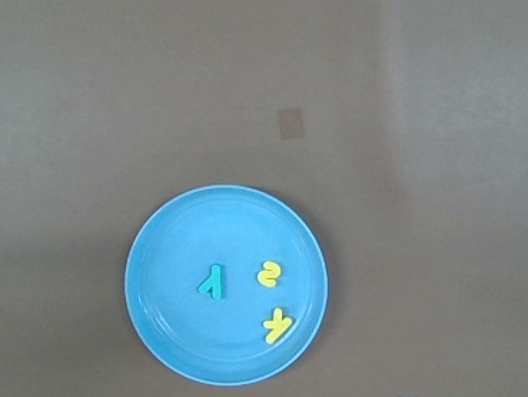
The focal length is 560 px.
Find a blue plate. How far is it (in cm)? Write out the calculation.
Pixel: (199, 294)
Endpoints: (125, 285), (326, 285)
Span in pixels = 326 - 125 = 201 px
True span ≈ 19.8 cm
Distance = focal length * true span / span in pixels = 560 * 19.8 / 201 = 55.2 cm
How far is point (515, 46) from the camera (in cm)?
53.3
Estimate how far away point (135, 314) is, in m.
0.55
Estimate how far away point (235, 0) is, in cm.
54.2
